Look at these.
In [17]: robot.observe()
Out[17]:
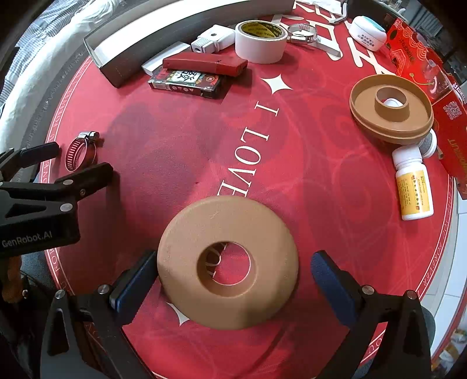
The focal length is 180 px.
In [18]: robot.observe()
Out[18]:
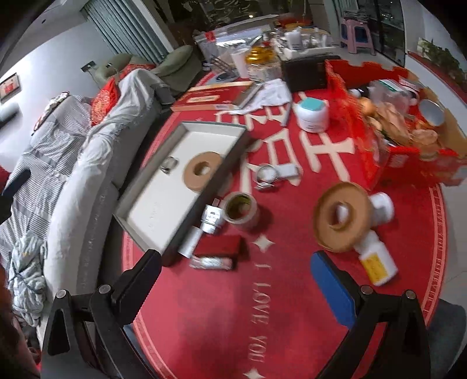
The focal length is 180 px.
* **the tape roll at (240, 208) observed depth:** 10 inches
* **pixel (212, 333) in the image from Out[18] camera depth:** 8 inches
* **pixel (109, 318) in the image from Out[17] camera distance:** 2 inches
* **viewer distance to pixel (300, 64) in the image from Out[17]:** 5 inches
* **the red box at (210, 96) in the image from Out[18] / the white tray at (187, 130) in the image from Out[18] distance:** 5 inches
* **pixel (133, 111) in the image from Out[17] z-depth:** 5 inches
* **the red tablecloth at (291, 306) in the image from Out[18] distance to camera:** 7 inches
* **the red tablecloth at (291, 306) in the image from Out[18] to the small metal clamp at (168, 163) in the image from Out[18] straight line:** 15 inches
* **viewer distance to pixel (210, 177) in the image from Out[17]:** 5 inches
